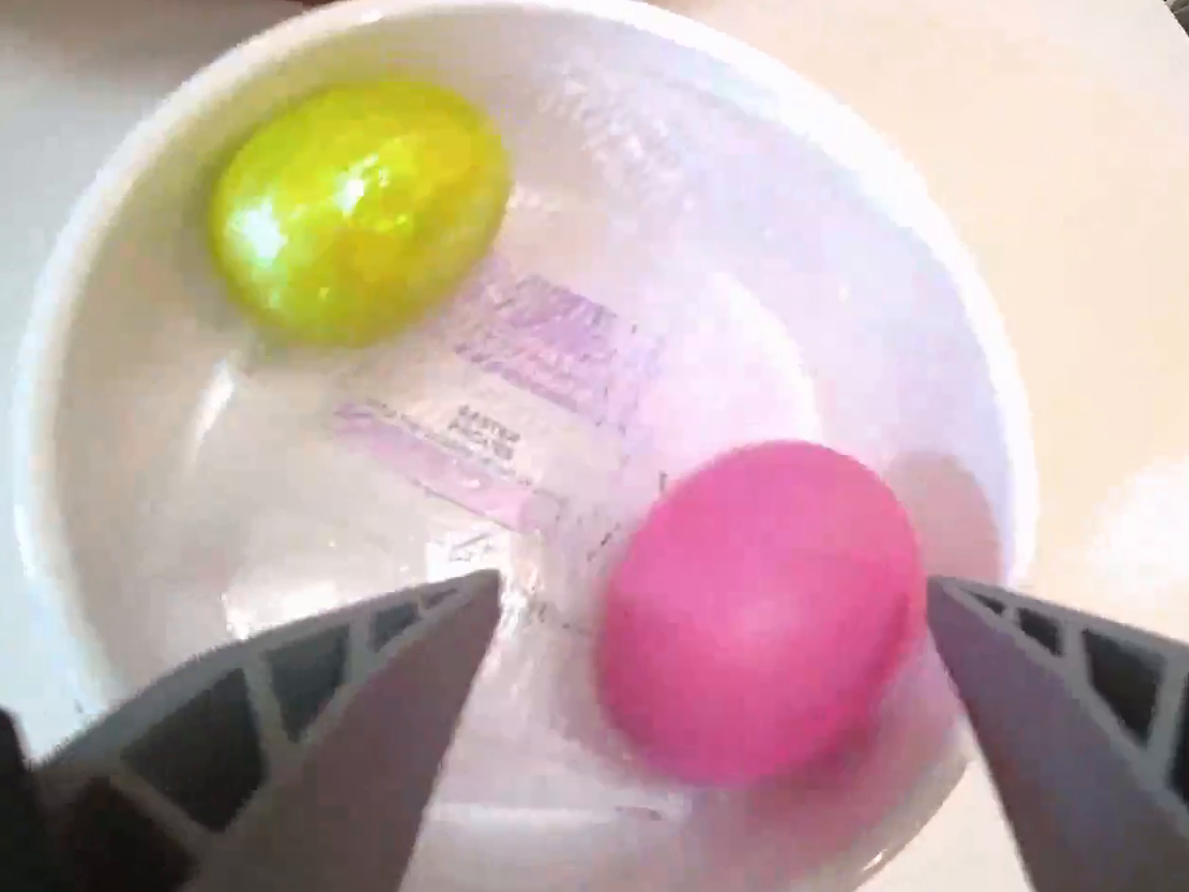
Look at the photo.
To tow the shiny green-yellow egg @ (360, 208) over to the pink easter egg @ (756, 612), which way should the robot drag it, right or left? right
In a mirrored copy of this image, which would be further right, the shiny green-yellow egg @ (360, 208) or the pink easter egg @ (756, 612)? the shiny green-yellow egg
